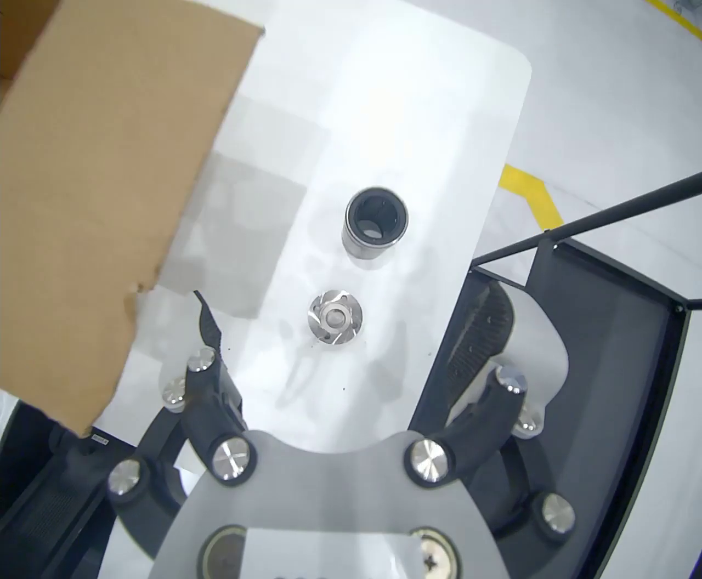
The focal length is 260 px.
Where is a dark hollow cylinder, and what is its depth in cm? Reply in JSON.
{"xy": [375, 218], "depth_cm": 25.4}
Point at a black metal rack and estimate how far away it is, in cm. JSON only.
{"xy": [604, 357], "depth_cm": 49.1}
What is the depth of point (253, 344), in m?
0.272
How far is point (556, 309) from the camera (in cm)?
49.8
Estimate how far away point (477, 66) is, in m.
0.291
